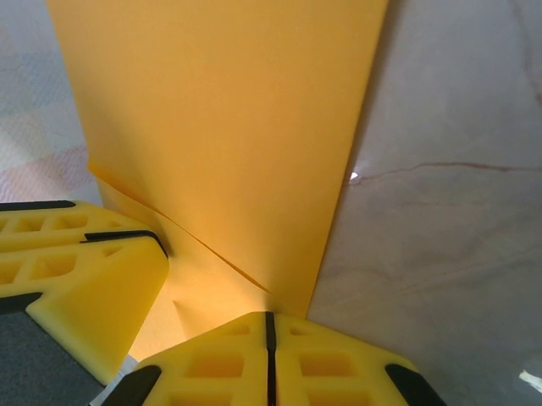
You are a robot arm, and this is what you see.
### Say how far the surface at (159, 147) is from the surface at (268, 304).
2.0 in

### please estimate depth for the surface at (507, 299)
1.9 in

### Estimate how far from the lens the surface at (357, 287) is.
2.7 in

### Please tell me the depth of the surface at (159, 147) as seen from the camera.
3.5 in

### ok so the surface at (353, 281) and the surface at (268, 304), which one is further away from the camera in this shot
The surface at (268, 304)

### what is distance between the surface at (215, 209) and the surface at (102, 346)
1.9 in

